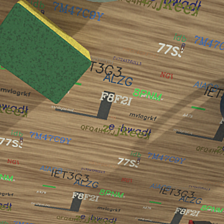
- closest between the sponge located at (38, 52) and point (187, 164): The sponge located at (38, 52).
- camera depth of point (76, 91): 0.34 m.
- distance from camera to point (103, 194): 0.42 m.
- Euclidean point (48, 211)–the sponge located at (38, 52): 0.25 m.
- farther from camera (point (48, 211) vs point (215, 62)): Point (48, 211).
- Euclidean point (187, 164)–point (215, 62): 0.14 m.
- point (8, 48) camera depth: 0.27 m.
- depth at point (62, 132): 0.36 m.
